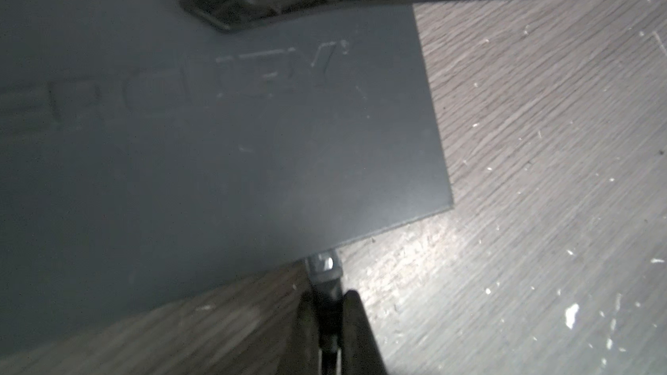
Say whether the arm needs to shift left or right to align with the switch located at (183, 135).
left
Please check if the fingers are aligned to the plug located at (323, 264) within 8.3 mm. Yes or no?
no
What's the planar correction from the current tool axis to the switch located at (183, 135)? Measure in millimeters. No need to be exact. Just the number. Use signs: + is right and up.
-39, 59
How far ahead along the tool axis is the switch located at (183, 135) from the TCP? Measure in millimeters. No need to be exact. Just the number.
8
